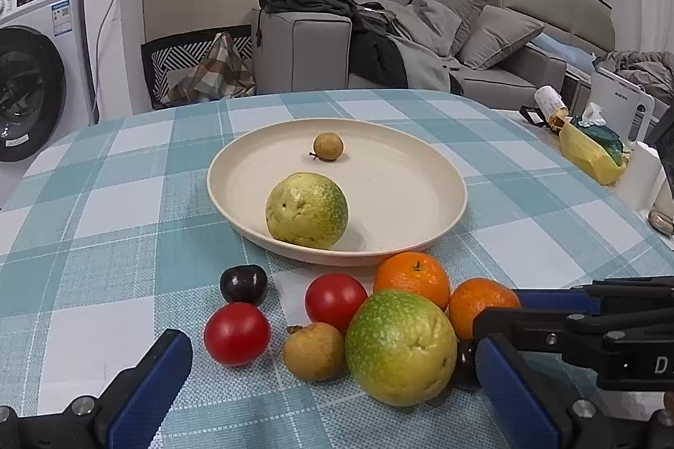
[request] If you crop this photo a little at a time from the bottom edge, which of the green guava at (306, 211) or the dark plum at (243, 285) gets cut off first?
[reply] The dark plum.
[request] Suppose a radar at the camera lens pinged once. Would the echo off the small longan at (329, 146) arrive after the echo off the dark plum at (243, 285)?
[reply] Yes.
